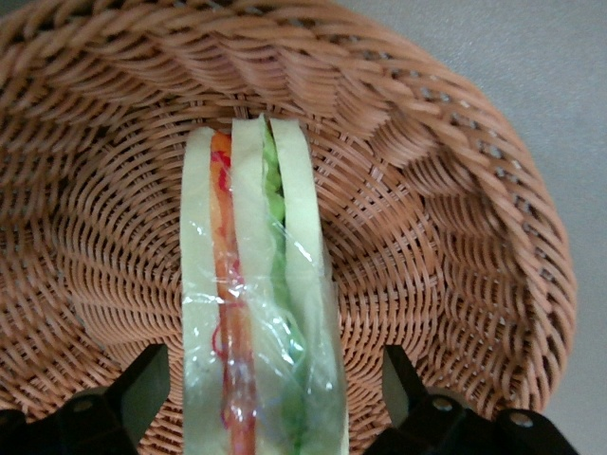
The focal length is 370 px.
Find the sandwich and give the pixel. If it isn't there, say "NOT_FOUND".
(x=257, y=303)

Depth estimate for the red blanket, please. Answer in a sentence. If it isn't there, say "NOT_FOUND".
NOT_FOUND

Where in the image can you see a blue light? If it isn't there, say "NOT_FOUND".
NOT_FOUND

Please report the distance between the lens and point (x=302, y=334). Tell me briefly.
About 122mm.

